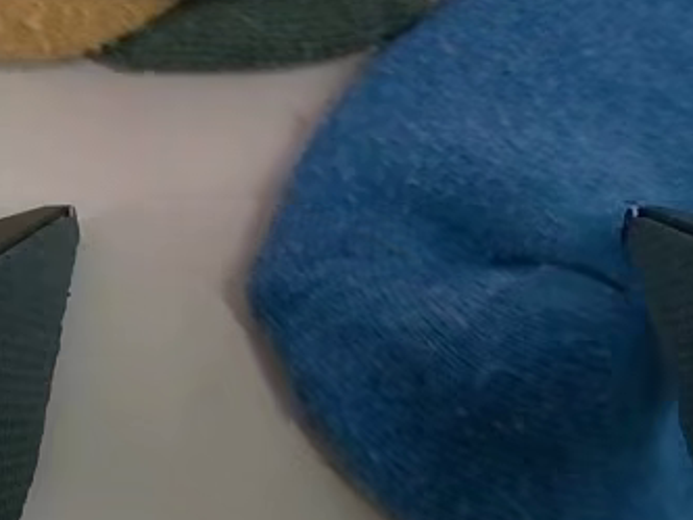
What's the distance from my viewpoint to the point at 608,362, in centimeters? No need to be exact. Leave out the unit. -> 10
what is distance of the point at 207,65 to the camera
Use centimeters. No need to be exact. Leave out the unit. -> 12
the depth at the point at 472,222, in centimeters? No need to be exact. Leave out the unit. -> 11
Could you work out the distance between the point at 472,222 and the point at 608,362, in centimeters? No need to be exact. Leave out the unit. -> 2
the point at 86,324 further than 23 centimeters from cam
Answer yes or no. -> no
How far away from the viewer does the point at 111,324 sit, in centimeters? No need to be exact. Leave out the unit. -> 10
